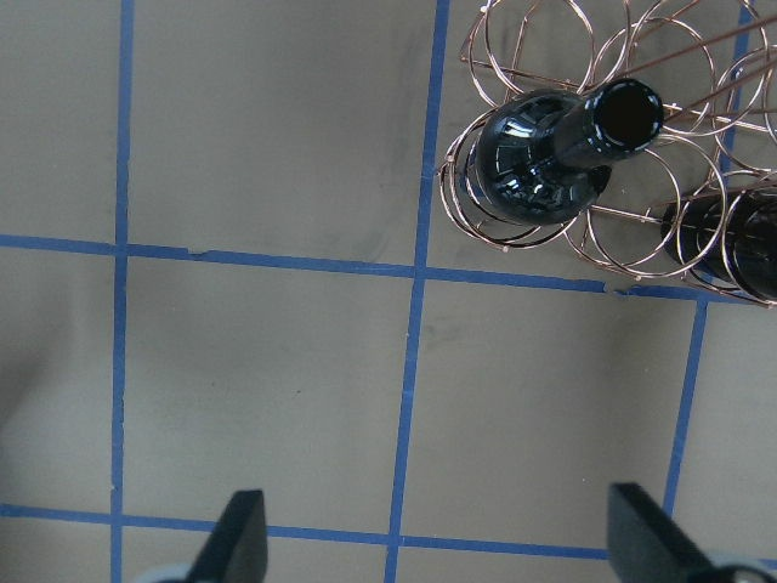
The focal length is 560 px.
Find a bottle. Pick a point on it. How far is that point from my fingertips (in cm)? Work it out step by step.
Where the fingertips would meet: pixel (433, 499), depth ≈ 16.0 cm
Bottle: pixel (549, 146), depth ≈ 25.5 cm
Forward = object depth - fingertip depth = 25.5 - 16.0 = 9.5 cm
Right of the fingertips ≈ 5.9 cm
Down from the fingertips ≈ -12.5 cm
Total distance = √(forward² + right² + down²) = √(9.5² + 5.9² + (-12.5)²) = 16.8 cm
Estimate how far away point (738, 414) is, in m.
0.480
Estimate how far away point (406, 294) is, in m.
0.465
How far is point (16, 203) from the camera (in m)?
0.453
